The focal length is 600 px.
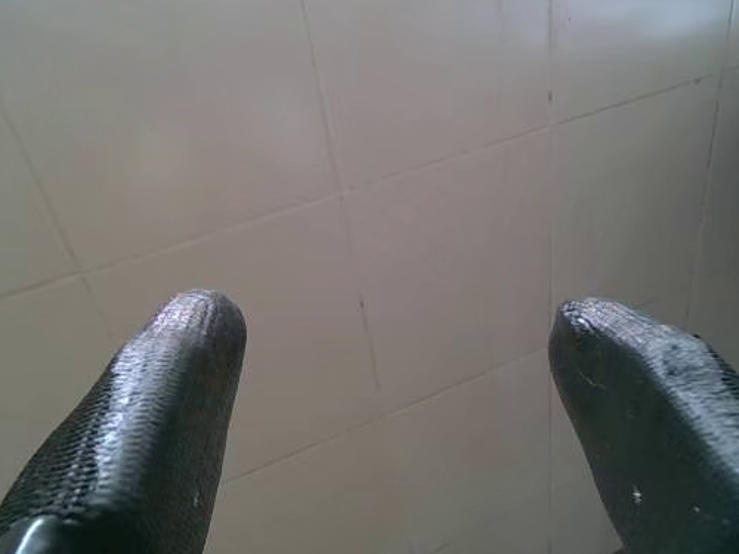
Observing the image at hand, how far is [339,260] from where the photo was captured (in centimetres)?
48.8

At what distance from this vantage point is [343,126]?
17.06 inches

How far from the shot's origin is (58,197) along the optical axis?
0.381 m

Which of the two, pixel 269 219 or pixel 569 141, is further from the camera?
pixel 569 141

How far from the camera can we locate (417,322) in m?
0.555

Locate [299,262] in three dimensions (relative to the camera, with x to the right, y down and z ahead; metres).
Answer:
(-0.056, -0.012, 0.475)

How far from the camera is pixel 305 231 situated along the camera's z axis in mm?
463

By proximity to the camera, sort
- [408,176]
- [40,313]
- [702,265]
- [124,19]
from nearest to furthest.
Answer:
1. [124,19]
2. [40,313]
3. [408,176]
4. [702,265]

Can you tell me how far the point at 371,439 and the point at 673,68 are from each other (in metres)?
0.449

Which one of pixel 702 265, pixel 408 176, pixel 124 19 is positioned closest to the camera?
pixel 124 19

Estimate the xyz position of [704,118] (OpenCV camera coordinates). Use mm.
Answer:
(324, -153, 576)

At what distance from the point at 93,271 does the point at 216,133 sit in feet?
0.422

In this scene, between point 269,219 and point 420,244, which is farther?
point 420,244

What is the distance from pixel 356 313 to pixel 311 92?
19.7 centimetres

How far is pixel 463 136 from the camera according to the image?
0.478 meters

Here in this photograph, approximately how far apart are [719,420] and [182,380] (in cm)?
6.1

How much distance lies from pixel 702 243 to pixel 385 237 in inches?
15.71

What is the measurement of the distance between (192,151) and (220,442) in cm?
34.3

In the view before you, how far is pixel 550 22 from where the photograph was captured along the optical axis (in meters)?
0.461

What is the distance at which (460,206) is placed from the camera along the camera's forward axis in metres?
0.510

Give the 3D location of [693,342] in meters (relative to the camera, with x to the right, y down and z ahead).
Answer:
(0.041, 0.008, 0.076)

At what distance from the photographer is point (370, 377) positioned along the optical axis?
0.566 metres

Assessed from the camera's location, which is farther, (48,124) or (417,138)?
(417,138)
